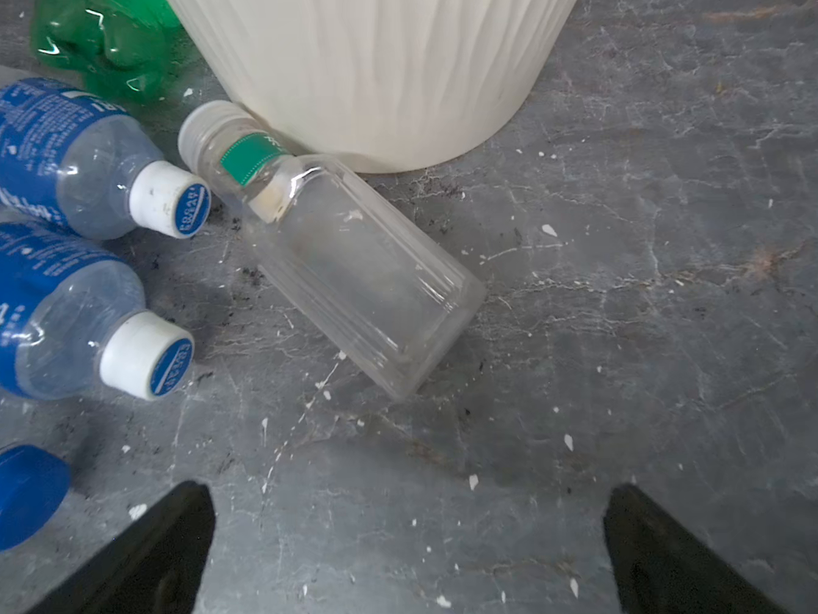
[request] Camera's-eye view: which sideways move, left or right, would carry the gripper clear of the green bottle at [106, 29]?
[reply] right
[request] If the blue-labelled bottle at [21, 138] were pushed directly away from the centre of the photo, which way would it move in the image, left or right?
[reply] left
